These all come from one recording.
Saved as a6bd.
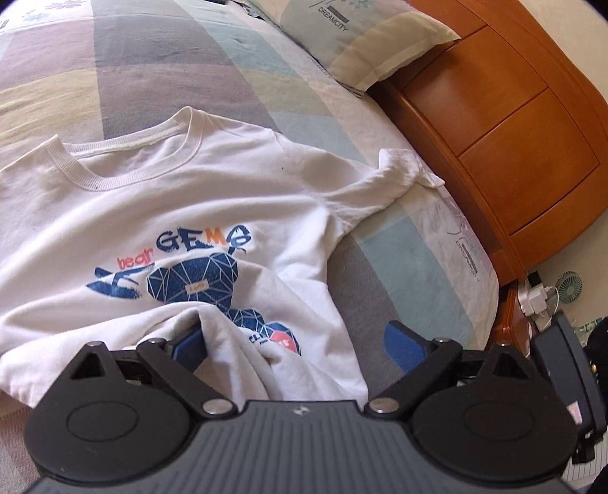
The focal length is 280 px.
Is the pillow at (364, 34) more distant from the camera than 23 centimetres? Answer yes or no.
Yes.
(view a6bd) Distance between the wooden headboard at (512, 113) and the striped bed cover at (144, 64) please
It comes to 82.7 centimetres.
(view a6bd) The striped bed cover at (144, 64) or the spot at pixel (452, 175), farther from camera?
The spot at pixel (452, 175), it's more distant.
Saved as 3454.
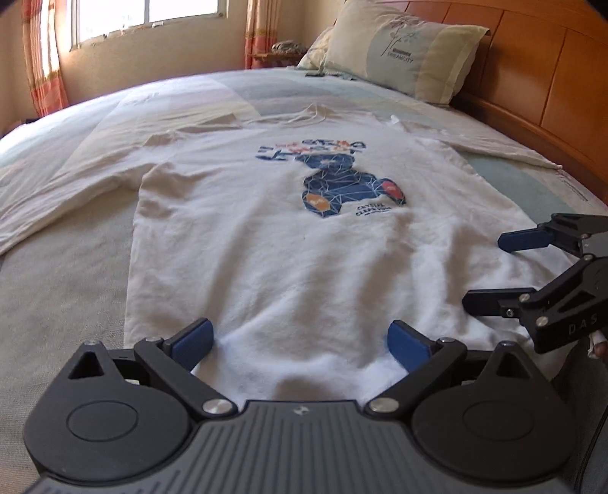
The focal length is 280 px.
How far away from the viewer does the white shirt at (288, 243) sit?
I'd say 19.7 centimetres.
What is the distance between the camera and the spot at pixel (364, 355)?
Depth: 13.7 centimetres.
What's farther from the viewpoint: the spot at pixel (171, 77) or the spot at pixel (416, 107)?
The spot at pixel (171, 77) is further away.
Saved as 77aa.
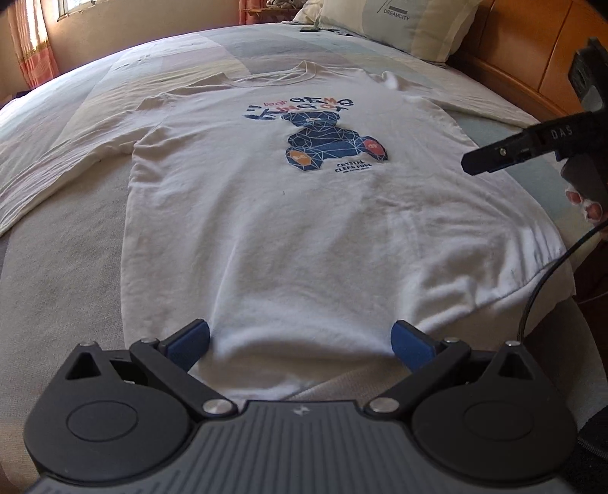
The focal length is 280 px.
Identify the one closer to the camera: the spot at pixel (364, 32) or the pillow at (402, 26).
The pillow at (402, 26), by the look of it.
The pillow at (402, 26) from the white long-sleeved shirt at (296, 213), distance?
Around 87.7 centimetres, point to point.
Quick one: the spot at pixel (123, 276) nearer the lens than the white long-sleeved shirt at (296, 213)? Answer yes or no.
Yes.
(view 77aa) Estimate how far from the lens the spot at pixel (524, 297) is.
The depth is 16.7 centimetres.
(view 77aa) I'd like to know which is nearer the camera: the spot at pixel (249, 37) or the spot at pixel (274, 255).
The spot at pixel (274, 255).
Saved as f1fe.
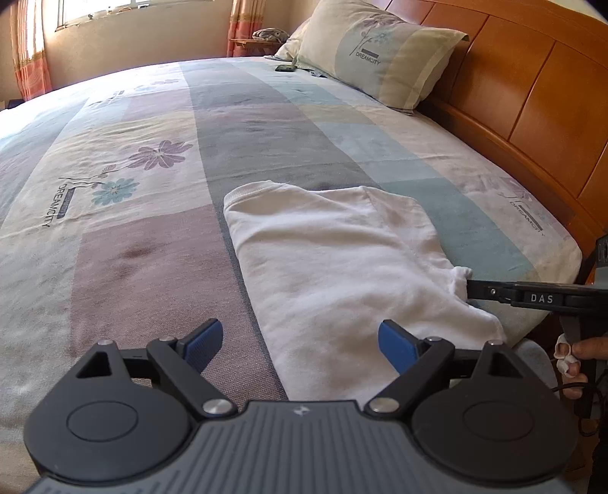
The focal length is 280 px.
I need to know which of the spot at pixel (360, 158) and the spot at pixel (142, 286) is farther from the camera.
My answer is the spot at pixel (360, 158).
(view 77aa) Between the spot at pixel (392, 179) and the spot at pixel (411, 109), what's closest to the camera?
I'd say the spot at pixel (392, 179).
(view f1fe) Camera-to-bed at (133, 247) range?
I'd estimate 26.4 centimetres.
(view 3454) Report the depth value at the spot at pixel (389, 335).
It's roughly 13.7 centimetres from the lens.
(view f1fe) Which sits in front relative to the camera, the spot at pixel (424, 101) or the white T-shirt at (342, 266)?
The white T-shirt at (342, 266) is the nearer one.
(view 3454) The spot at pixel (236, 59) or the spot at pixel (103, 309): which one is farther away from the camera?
The spot at pixel (236, 59).
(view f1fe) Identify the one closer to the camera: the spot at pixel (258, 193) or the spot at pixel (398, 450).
I'd say the spot at pixel (398, 450).
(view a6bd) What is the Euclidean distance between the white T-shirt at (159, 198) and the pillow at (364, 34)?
Roughly 63.9 centimetres in a straight line.
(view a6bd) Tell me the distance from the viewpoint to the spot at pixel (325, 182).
I'd say 35.1 centimetres.
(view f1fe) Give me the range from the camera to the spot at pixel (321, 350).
It's roughly 19.3 centimetres from the lens.
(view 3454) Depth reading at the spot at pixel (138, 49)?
I'd estimate 155.9 centimetres.
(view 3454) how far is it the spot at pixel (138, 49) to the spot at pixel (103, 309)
They're about 253.1 centimetres apart.
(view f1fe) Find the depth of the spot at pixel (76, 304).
Somewhere near 20.5 centimetres.
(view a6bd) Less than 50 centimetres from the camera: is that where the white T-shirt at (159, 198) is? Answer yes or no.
Yes.
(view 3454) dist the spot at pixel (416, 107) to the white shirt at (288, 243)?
About 67.1 centimetres apart.
